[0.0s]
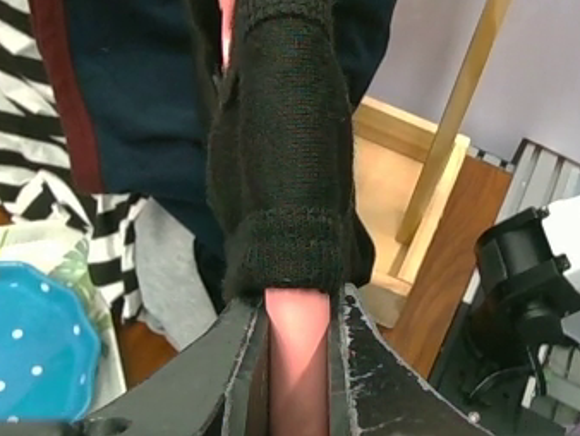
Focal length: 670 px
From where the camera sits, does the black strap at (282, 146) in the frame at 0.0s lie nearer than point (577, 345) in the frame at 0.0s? Yep
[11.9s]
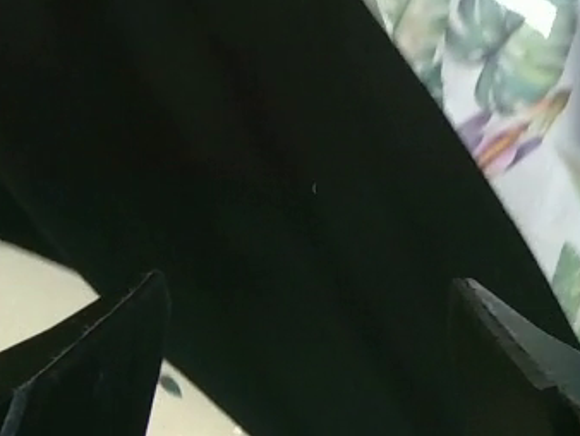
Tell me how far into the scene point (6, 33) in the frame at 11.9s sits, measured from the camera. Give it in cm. 21.1
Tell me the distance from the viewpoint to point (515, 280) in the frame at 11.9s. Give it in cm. 28.2
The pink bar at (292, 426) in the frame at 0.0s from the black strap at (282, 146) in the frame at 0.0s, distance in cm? 4.7
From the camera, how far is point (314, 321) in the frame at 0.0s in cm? 11.6
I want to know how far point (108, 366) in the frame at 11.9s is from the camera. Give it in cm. 11.7
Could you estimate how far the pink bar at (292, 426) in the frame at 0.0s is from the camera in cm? 11.1
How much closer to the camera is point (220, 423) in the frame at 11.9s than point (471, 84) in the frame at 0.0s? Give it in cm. 24.4
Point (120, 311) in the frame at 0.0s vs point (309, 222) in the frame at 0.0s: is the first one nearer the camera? Nope
